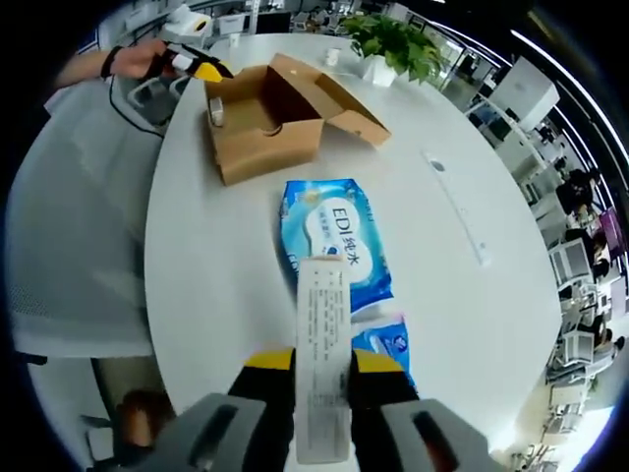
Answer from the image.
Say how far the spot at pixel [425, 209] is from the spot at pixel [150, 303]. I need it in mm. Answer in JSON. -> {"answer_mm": 462}
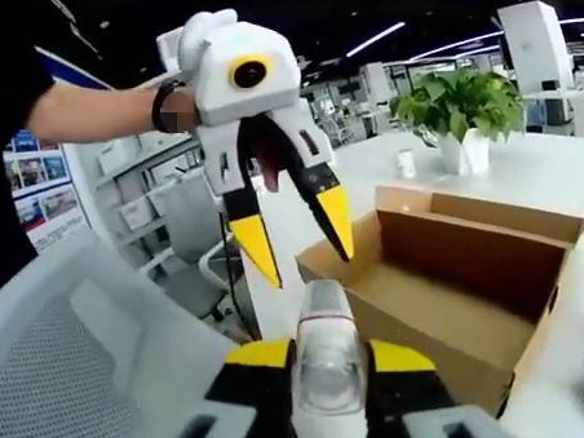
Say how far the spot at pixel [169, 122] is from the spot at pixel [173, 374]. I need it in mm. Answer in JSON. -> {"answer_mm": 243}
